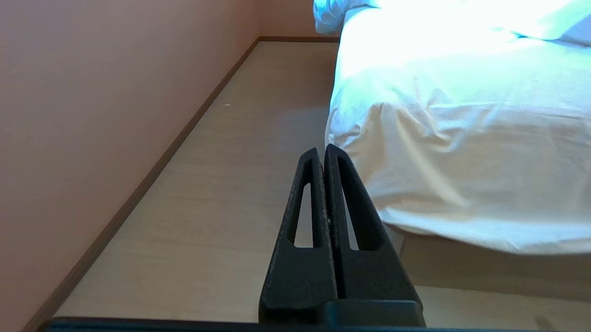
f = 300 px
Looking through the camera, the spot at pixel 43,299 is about 0.74 metres away.
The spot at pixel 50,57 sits 0.73 metres from the camera.
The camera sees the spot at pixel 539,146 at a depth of 0.47 metres.
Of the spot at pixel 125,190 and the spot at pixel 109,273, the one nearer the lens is the spot at pixel 109,273.
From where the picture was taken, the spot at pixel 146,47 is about 1.09 metres away.
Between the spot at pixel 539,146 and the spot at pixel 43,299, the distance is 1.12 metres.
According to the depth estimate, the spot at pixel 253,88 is 1.80 metres from the camera.
